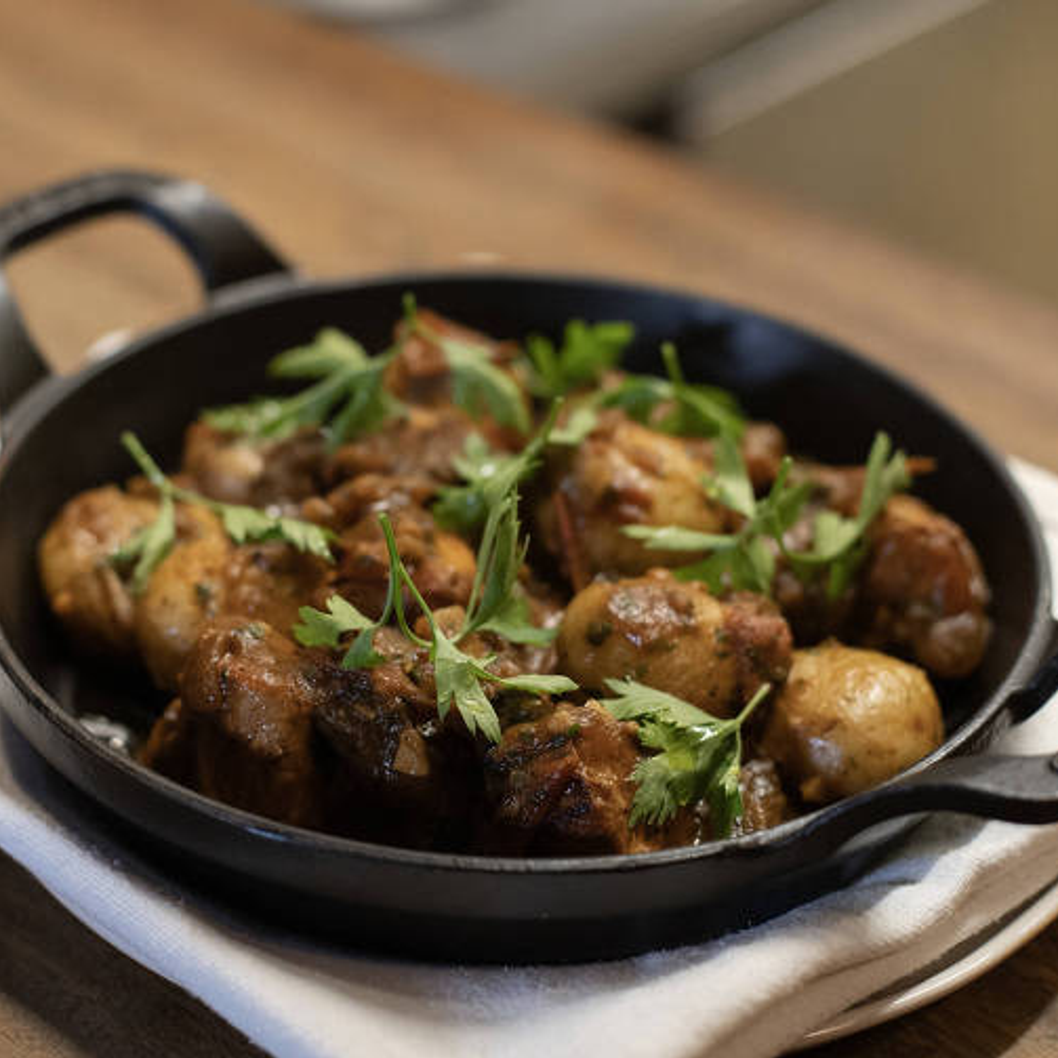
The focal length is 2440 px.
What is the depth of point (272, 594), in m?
0.498
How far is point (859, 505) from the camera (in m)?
0.527
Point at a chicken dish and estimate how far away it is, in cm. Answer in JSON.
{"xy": [516, 602], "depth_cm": 47.7}
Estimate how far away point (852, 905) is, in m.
0.446
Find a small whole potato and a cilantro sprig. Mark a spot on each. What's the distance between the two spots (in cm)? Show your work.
Small whole potato: pixel (674, 640), depth ≈ 46.8 cm
Cilantro sprig: pixel (482, 606), depth ≈ 47.1 cm
Offset across the image ≈ 3.7 cm
Depth offset = 47.1 − 46.8 = 0.3 cm
Total distance = √(offset across the image² + depth offset²) = √(3.7² + 0.3²) = 3.7 cm
